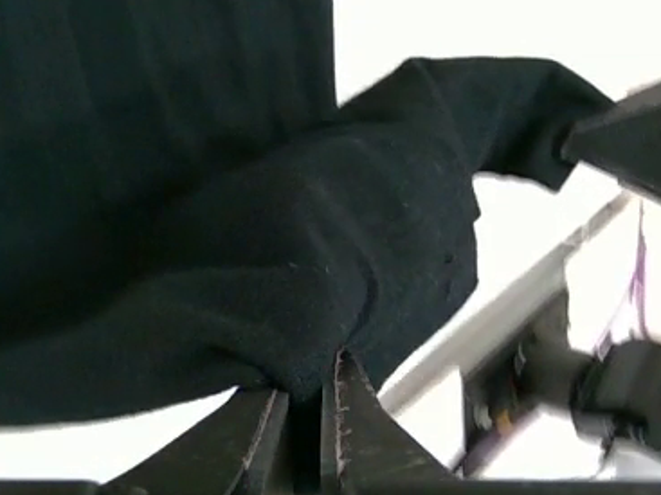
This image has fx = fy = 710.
<question>The surface at (244, 348) — depth?
(A) 15.5 cm
(B) 28.6 cm</question>
<answer>(A)</answer>
<question>The surface at (144, 54) — depth?
(A) 27.2 cm
(B) 16.5 cm
(C) 10.0 cm</question>
<answer>(A)</answer>
<question>The surface at (217, 368) — depth?
(A) 33.7 cm
(B) 16.6 cm
(C) 68.4 cm
(D) 8.2 cm</question>
<answer>(B)</answer>
<question>The surface at (245, 418) — depth?
(A) 5.1 cm
(B) 10.1 cm</question>
<answer>(B)</answer>
<question>The surface at (262, 103) — depth?
(A) 17.7 cm
(B) 32.1 cm</question>
<answer>(B)</answer>
<question>The surface at (13, 56) — depth?
(A) 42.2 cm
(B) 13.2 cm
(C) 23.6 cm</question>
<answer>(C)</answer>
